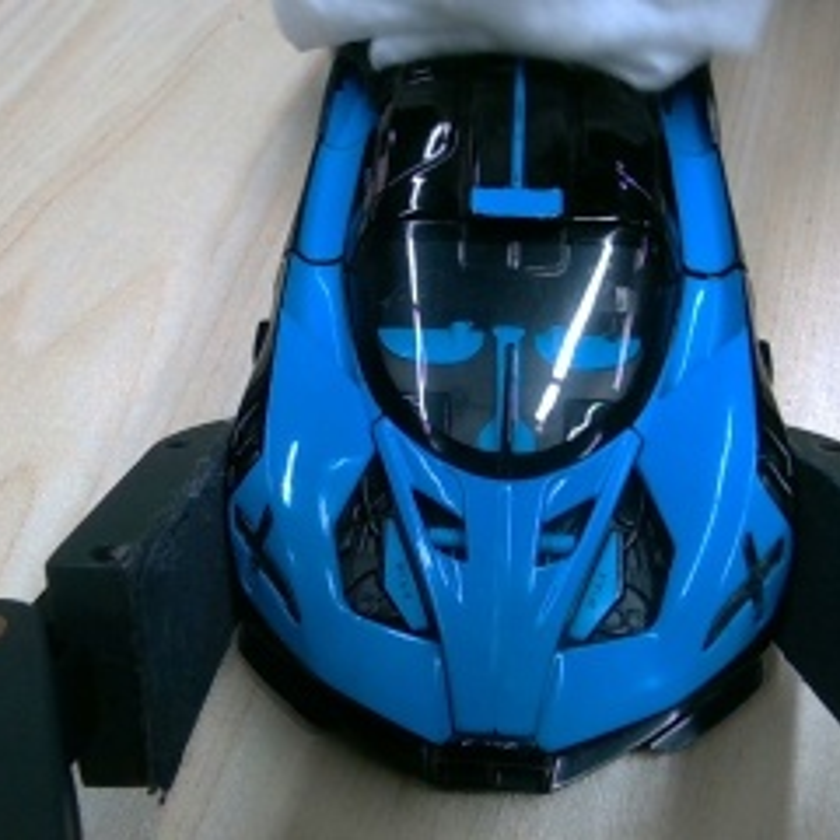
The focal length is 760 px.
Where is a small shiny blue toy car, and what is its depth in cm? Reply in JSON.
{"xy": [512, 467], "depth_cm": 8.0}
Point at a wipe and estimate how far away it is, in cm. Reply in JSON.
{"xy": [642, 40], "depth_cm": 9.5}
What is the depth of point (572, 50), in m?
0.096
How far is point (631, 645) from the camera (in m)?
0.084
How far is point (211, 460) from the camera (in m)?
0.082
